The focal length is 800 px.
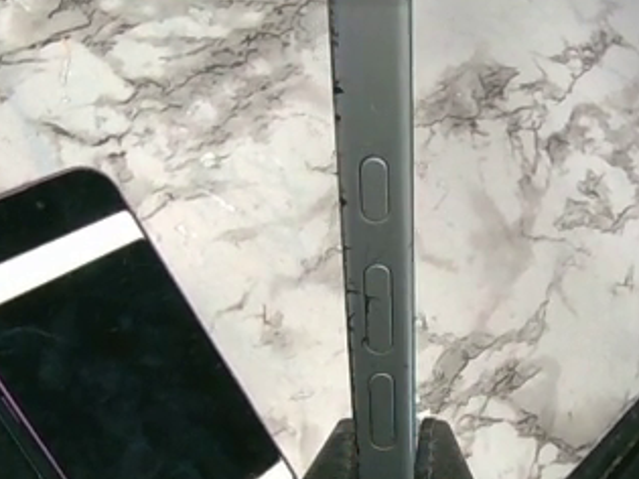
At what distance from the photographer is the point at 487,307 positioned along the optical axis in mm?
403

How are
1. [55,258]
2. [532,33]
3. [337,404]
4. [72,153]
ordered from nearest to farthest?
1. [55,258]
2. [72,153]
3. [337,404]
4. [532,33]

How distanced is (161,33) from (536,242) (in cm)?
22.4

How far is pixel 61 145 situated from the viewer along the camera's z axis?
0.308 m

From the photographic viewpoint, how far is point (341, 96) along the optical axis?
0.081 m

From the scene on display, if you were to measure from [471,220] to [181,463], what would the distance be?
210 millimetres

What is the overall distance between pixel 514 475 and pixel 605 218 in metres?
0.196

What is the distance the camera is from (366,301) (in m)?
0.088

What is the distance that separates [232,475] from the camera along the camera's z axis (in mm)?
286

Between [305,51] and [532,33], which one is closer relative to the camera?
[305,51]

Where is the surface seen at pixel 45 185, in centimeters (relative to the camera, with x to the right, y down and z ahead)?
(-9.1, -1.7, 28.8)

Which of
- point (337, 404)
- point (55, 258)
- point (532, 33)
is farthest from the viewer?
point (532, 33)

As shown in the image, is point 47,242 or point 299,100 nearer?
point 47,242

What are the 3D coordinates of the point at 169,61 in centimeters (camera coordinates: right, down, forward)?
(-6.0, -7.1, 34.7)

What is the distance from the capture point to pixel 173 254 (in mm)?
316

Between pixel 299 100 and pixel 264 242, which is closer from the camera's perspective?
pixel 264 242

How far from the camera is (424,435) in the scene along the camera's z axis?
0.415ft

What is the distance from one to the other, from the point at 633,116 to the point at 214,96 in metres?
0.334

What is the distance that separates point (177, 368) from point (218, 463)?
0.037 metres

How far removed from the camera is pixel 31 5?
32.2cm

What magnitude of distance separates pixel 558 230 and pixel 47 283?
294 mm

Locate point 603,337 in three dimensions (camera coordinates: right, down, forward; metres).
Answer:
(0.167, 0.057, 0.449)

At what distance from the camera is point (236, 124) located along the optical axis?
354 millimetres
